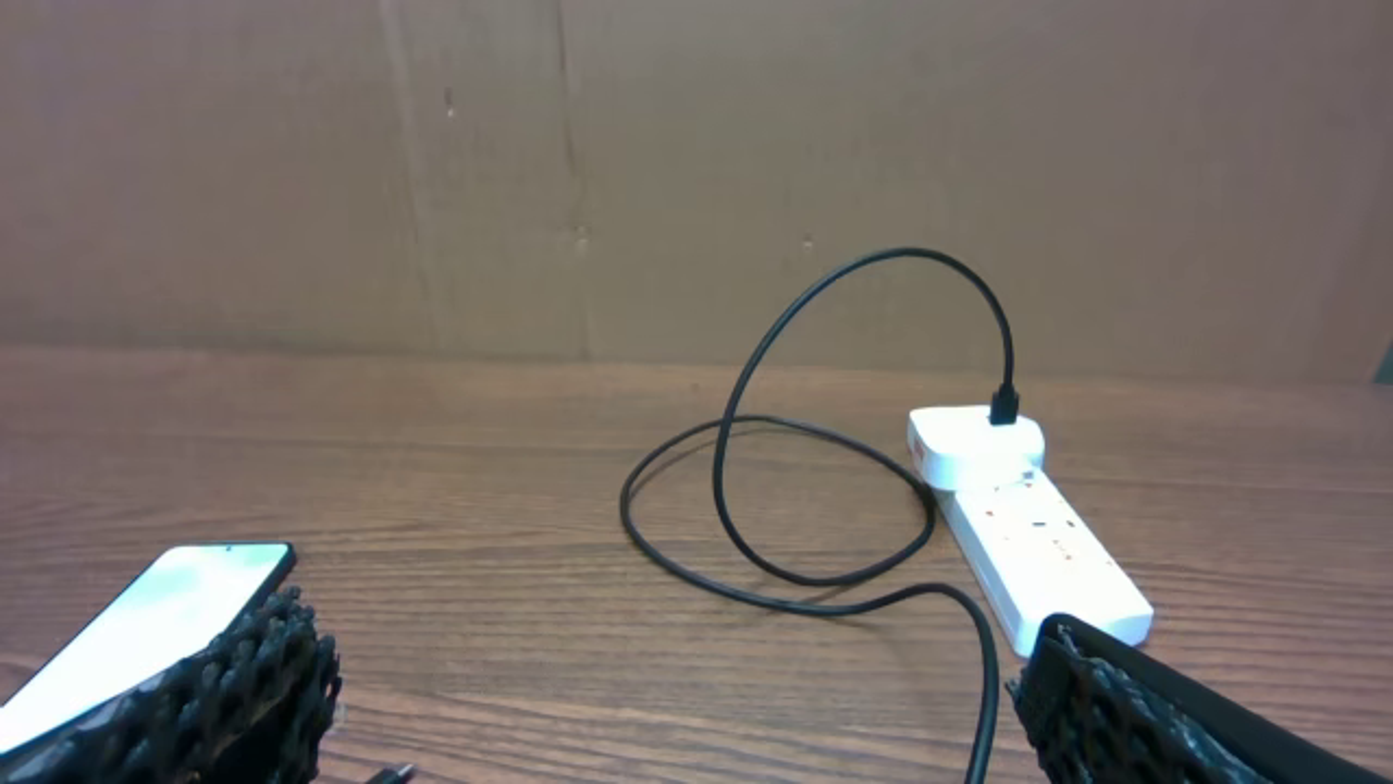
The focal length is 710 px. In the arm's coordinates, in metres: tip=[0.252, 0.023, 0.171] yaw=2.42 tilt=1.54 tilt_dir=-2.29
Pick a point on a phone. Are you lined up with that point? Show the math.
Phone: at (205, 580)
Spot straight below the gripper: below the image
Offset right in the image ≈ -0.261 m
Offset up in the image ≈ 0.216 m
Image right, in the arm's axes = (cos(yaw), sin(yaw)) = (cos(2.42), sin(2.42)) = (-0.751, 0.661)
Image up, in the arm's axes = (-sin(yaw), cos(yaw)) = (-0.661, -0.751)
Move = offset right × image right + offset up × image up = -0.261 × (-0.751, 0.661) + 0.216 × (-0.661, -0.751) = (0.053, -0.335) m
New position = tip + move = (0.252, 0.023) + (0.053, -0.335) = (0.305, -0.312) m
Distance to move = √(0.053² + (-0.335)²) = 0.339 m
Lined up (within 0.02 m)? 0.339 ≥ 0.02, so no
